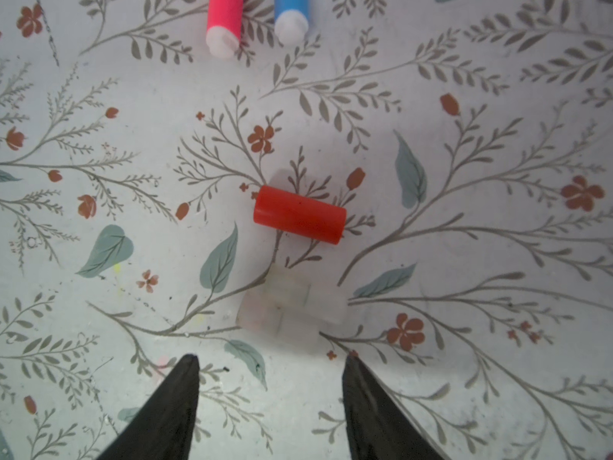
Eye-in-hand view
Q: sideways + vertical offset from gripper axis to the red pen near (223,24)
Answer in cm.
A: Left 1.9 cm, then up 11.0 cm.
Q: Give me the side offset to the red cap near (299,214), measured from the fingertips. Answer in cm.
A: Right 1.4 cm.
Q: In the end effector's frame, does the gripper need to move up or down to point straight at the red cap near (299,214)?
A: Up.
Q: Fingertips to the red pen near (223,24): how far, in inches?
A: 5.3 in.
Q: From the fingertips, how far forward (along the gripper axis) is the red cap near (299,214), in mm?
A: 36 mm.
